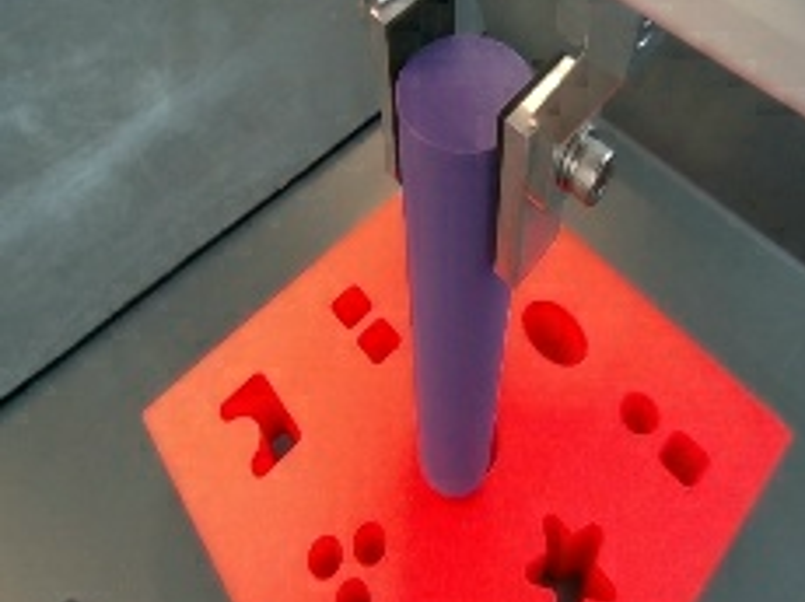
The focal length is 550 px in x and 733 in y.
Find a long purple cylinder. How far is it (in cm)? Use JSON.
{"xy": [453, 96], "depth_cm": 12.8}
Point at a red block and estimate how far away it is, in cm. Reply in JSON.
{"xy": [631, 463], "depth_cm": 25.1}
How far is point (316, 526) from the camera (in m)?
0.242
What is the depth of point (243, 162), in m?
0.403
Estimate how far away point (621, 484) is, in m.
0.246
